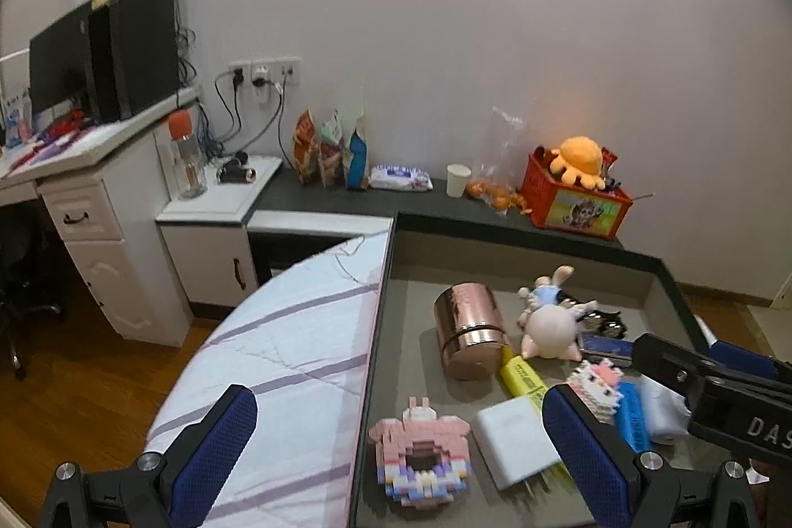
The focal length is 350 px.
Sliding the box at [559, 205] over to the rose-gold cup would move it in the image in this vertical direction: down.
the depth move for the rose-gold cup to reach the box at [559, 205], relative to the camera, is farther
